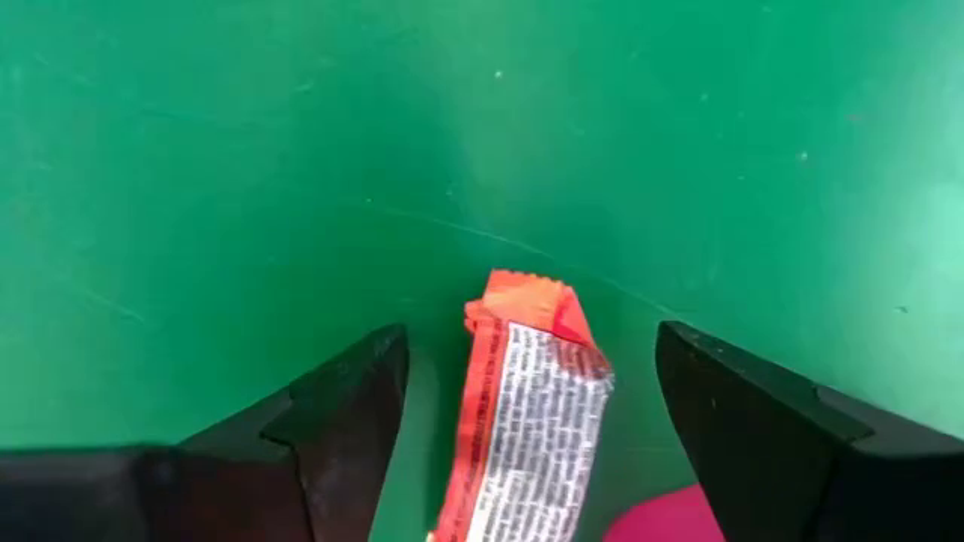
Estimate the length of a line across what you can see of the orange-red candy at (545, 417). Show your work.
True span ≈ 2.8 cm
Edges: (461, 404), (600, 426)
Apparent span = √((600 - 461)² + (426 - 404)²) = 141 px
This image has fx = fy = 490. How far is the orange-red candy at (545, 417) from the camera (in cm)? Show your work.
Distance = focal length × true span / apparent span = 490 × 2.8 / 141 = 9.7 cm
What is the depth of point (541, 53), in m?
0.10
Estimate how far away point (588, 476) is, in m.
0.10
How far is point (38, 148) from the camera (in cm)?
8.9
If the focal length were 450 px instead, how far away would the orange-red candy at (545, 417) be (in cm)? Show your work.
Distance = focal length × true span / apparent span = 450 × 2.8 / 141 = 8.9 cm
